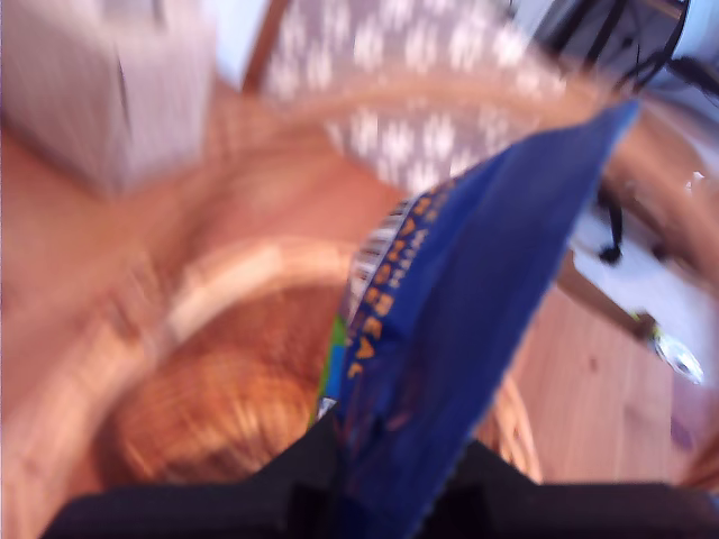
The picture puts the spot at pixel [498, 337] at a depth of 65 mm.
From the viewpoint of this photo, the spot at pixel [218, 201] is 455 mm away.
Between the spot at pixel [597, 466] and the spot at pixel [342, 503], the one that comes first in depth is the spot at pixel [342, 503].
